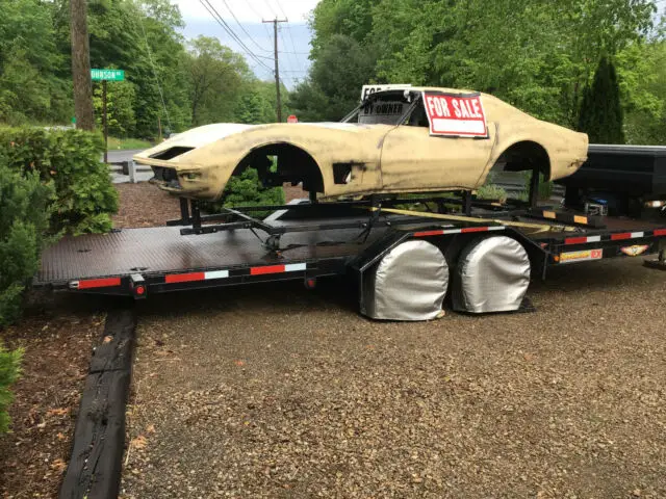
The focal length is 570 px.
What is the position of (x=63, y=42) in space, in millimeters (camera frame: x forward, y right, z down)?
(49531, -23456, -18102)

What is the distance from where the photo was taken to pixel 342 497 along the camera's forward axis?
2.82 m

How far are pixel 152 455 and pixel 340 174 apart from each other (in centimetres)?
302

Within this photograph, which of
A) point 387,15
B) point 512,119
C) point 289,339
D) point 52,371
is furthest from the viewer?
point 387,15

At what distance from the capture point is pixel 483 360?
4.56 m

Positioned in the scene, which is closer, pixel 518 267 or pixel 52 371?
pixel 52 371

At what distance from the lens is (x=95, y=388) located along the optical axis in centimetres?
373

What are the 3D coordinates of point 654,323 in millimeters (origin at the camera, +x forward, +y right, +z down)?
(5602, 3166, 734)

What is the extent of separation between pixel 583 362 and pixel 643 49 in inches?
653

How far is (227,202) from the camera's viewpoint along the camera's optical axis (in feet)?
32.0

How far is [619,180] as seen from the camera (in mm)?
7199

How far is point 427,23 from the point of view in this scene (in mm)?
18781

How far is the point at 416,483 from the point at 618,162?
18.9ft

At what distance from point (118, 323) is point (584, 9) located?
10861 mm

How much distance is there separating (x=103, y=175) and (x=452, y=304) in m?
4.38

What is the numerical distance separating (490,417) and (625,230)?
3953mm

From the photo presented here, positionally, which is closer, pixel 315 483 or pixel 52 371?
pixel 315 483

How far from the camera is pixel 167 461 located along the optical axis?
3.09 meters

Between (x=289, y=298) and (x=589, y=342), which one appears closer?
(x=589, y=342)

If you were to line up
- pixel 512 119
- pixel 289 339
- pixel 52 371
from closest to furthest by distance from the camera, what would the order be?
pixel 52 371 → pixel 289 339 → pixel 512 119

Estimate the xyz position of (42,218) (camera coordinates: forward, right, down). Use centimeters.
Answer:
(468, -240, -25)

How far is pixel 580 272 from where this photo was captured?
25.0 ft

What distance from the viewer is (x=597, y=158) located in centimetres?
740
